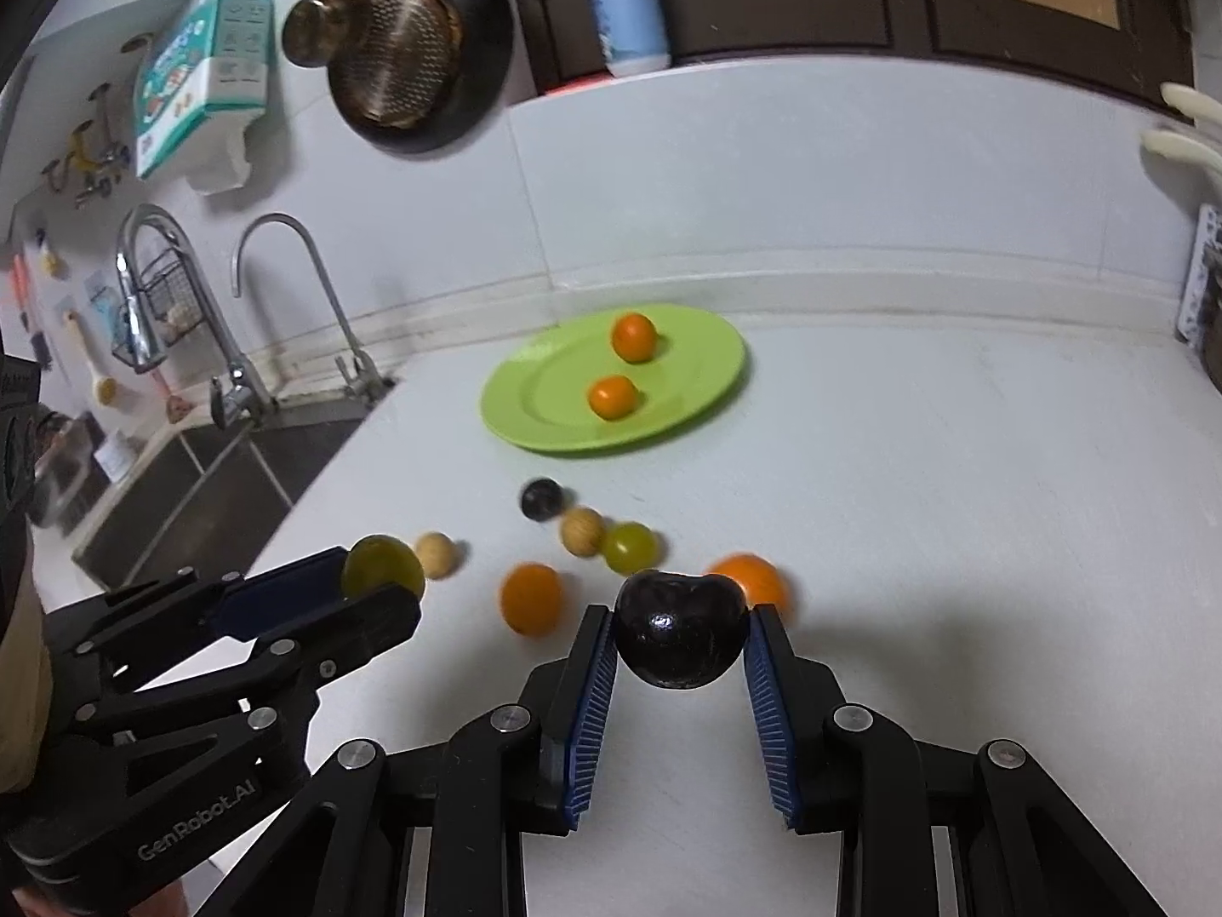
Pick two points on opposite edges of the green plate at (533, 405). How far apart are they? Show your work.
Real span ~ 21.5 cm
Edge pixels: (480, 406), (744, 351)
Span in pixels = sqrt((744 - 480)**2 + (406 - 351)**2) = 270 px
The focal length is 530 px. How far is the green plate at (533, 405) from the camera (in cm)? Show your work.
Depth = focal length * real span / span in pixels = 530 * 21.5 / 270 = 42.2 cm
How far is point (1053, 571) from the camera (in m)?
0.225
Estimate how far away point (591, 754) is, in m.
0.081
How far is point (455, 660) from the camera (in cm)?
24.6
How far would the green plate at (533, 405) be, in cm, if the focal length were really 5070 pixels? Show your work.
Depth = focal length * real span / span in pixels = 5070 * 21.5 / 270 = 403.7 cm
